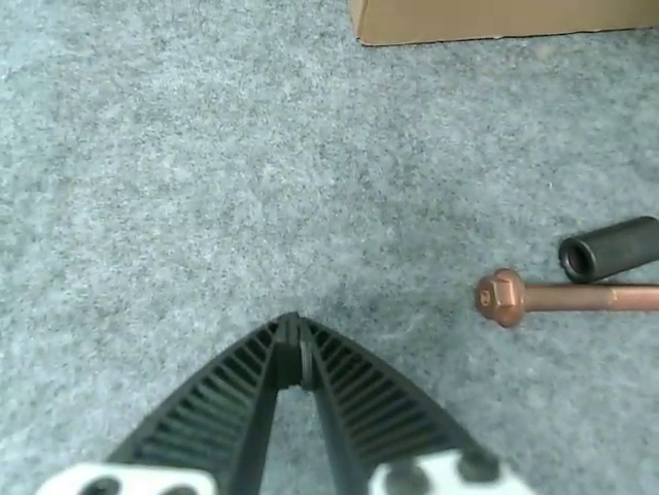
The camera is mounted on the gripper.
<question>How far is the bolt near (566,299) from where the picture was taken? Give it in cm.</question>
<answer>16.2</answer>
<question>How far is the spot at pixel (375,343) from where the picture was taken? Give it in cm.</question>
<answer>16.2</answer>
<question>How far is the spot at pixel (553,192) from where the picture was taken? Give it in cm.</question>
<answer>19.2</answer>
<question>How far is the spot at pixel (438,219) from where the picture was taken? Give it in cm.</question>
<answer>18.2</answer>
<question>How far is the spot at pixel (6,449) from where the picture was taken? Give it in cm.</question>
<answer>13.9</answer>
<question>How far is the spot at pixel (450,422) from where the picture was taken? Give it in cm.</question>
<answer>8.8</answer>
